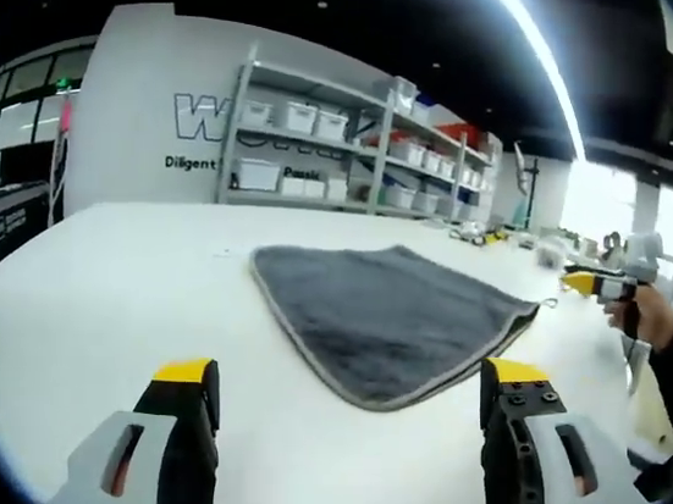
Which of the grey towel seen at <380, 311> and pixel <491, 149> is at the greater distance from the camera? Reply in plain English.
I'd go with pixel <491, 149>.
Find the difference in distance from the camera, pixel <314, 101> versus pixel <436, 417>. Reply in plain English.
7.6 ft farther.
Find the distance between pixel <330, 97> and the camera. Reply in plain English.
Roughly 7.6 ft from the viewpoint.
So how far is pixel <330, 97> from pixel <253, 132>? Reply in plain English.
About 2.9 ft.
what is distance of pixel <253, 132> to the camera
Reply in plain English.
Roughly 6.8 ft.
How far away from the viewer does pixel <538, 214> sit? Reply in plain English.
Roughly 14.0 ft from the viewpoint.
